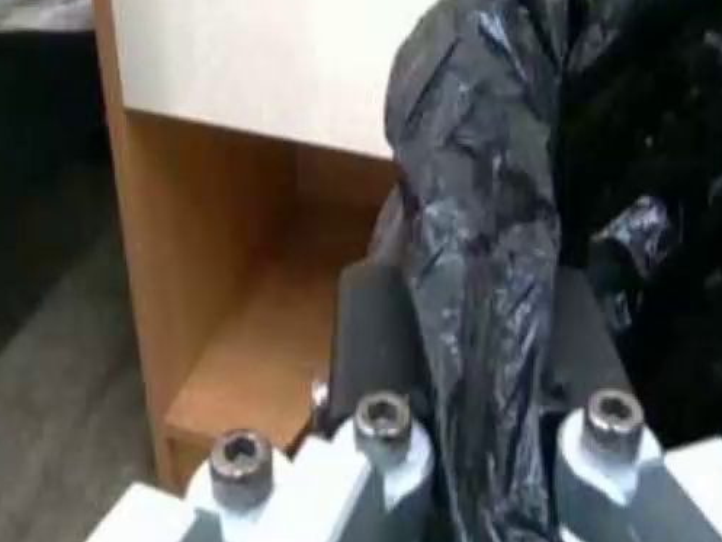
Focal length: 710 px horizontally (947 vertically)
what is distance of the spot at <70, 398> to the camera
Around 68.8 centimeters.

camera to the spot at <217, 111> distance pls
Around 43.8 centimeters.

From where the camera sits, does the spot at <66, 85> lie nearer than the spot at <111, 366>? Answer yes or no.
Yes.

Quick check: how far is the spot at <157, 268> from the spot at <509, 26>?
Around 43.9 centimeters.

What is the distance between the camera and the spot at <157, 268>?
Around 53.1 centimeters.

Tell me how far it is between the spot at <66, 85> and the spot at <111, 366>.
Around 23.1 centimeters.

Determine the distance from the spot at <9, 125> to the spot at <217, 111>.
Around 18.6 centimeters.

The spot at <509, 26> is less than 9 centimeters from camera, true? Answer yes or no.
No.

